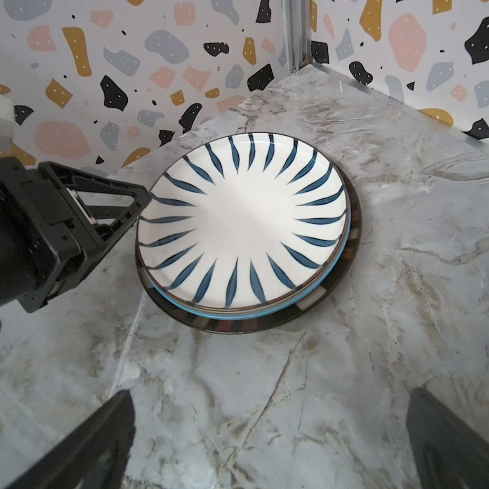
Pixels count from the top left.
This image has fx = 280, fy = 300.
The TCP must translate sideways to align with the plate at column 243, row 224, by 0.025 m left.
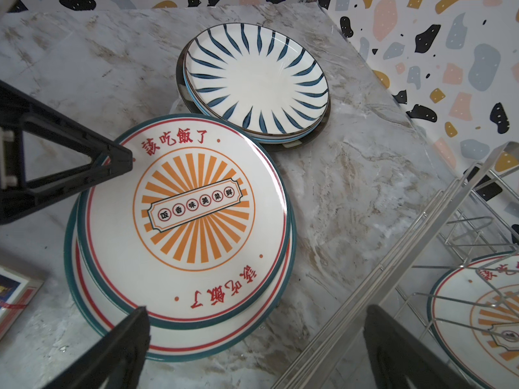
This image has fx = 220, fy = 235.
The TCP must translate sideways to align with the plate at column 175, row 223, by 0.074 m left.
